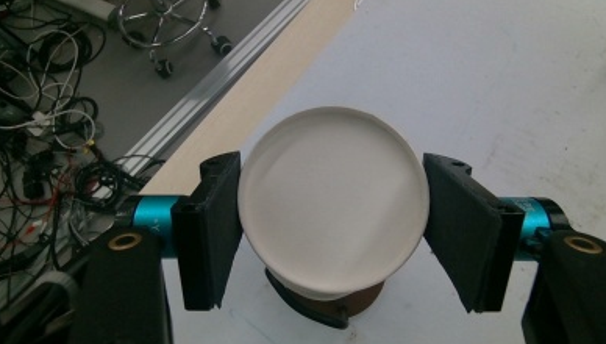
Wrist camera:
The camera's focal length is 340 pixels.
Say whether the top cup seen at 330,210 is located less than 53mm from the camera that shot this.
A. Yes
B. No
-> B
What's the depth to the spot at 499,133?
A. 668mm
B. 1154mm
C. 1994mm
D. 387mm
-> D
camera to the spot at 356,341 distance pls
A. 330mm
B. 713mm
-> A
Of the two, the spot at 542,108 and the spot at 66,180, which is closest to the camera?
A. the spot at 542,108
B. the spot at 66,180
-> A
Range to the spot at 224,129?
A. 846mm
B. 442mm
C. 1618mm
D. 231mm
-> B
